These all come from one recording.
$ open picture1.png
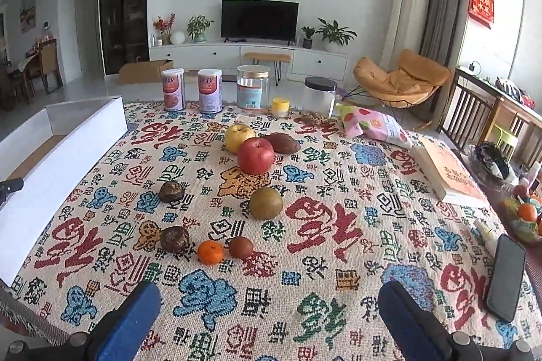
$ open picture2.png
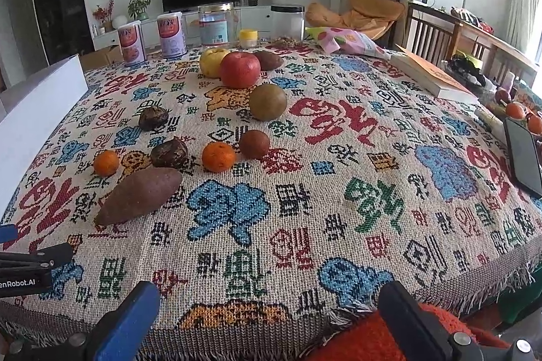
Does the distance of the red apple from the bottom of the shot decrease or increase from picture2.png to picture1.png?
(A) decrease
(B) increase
(A) decrease
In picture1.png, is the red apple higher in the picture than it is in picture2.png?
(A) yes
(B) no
(B) no
